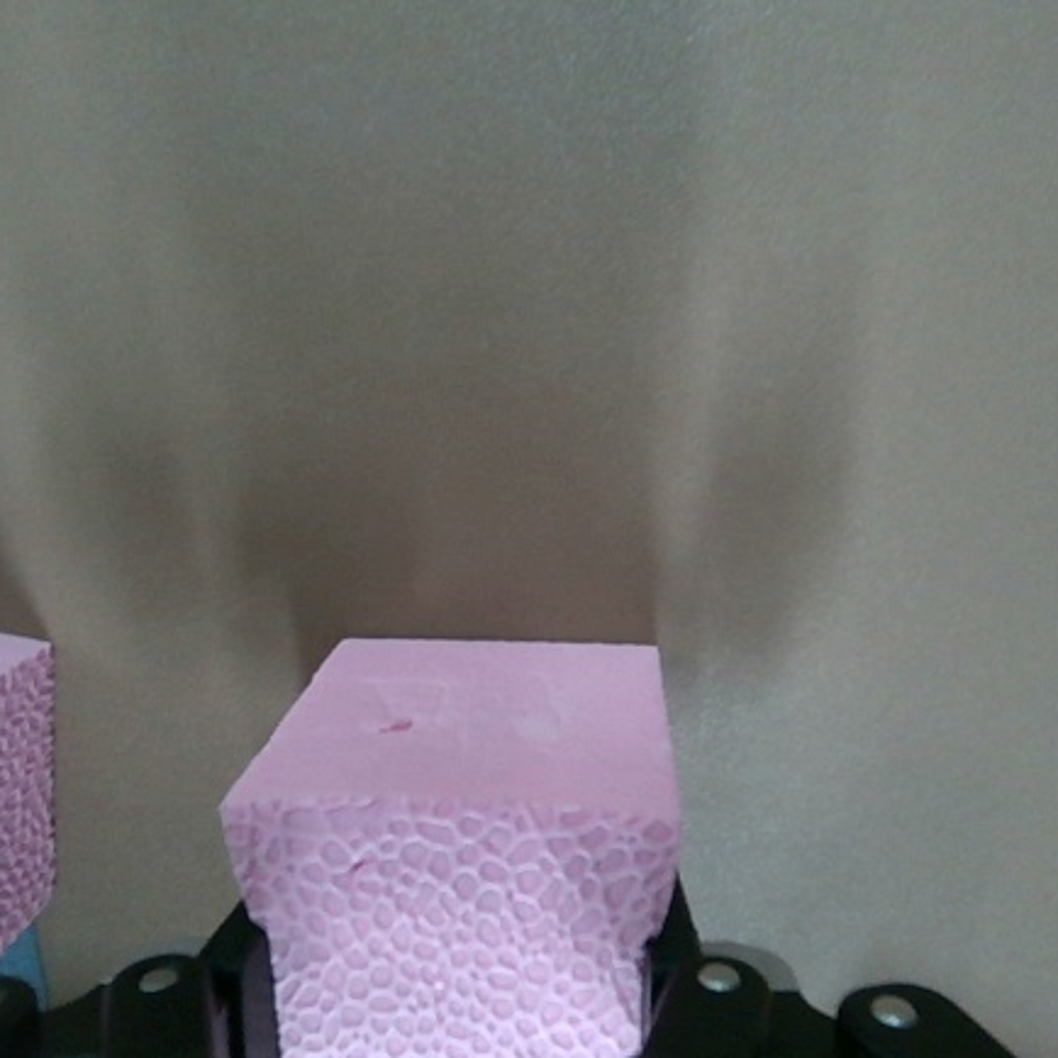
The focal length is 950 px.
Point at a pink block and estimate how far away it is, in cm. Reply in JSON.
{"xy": [452, 827], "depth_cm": 12.1}
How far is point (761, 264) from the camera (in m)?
0.157
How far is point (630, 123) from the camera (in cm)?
15.2
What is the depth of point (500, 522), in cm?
17.2
